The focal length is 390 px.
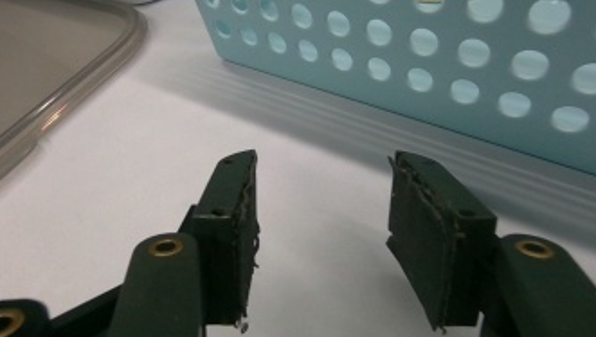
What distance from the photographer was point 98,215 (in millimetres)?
146

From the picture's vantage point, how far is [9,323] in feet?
0.19

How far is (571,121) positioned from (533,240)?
0.06m

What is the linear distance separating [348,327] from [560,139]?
0.09 m

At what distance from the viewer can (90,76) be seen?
0.638ft

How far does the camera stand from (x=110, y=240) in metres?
0.14

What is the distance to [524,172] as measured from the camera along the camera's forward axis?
0.13m

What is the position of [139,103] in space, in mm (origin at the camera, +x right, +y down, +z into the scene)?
(-75, -31, 182)

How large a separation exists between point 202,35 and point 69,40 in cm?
8.4

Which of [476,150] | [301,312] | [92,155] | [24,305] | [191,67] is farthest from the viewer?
[191,67]

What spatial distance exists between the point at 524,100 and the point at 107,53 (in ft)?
0.64

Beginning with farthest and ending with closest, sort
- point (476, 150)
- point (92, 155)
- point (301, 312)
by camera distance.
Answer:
point (92, 155) → point (476, 150) → point (301, 312)

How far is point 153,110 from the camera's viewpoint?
17.8cm

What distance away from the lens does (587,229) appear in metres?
0.12

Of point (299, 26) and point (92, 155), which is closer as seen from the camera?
point (299, 26)

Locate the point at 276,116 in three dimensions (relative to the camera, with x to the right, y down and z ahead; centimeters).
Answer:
(-0.9, -2.2, 16.4)

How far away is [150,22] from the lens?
8.98 inches

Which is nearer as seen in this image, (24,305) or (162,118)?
(24,305)

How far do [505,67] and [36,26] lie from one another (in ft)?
0.88

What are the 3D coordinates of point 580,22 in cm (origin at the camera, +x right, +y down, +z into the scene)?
(6.7, -3.5, 9.3)

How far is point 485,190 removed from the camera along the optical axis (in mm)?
128

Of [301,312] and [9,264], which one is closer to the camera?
[301,312]

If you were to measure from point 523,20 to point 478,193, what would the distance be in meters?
0.05
